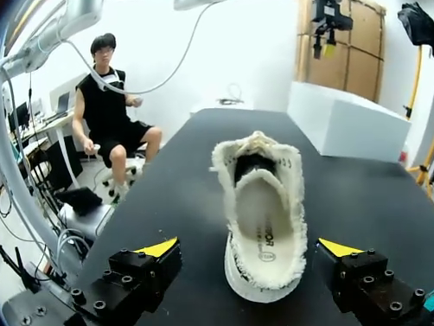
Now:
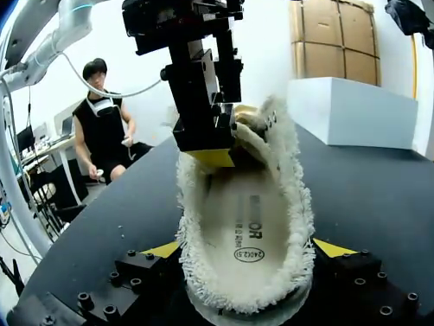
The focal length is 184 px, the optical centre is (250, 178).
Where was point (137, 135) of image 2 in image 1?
[135, 113]
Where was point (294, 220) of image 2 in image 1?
[297, 241]
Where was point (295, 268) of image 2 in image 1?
[295, 269]
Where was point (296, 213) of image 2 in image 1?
[298, 238]
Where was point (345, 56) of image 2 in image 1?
[349, 54]
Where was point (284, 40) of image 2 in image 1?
[291, 32]
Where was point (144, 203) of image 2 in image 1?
[174, 206]
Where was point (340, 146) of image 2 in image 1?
[333, 157]
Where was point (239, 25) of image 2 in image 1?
[247, 12]
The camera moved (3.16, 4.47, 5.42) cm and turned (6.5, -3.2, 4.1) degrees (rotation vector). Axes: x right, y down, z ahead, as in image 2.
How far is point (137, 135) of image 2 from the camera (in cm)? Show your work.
Same point in image 1: (135, 113)
Lens distortion: too large to triangulate
Depth: about 153.9 cm
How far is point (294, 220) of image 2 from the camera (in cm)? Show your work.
Same point in image 1: (297, 241)
Lens distortion: small
With the camera's turn undone = (297, 241) rotated by (-6.5, 3.2, -4.1) degrees = (316, 262)
Disparity in y = 262 - 220 = 42 px
Pixels from centre = 262 - 178 = 84 px
Depth = (focal length * move down - pixels from centre * move ahead) / disparity = (184 * 4.47 - 84 * 5.42) / 42 = (822.48 - 455.28) / 42 = 367.2 / 42 = 8.7 cm
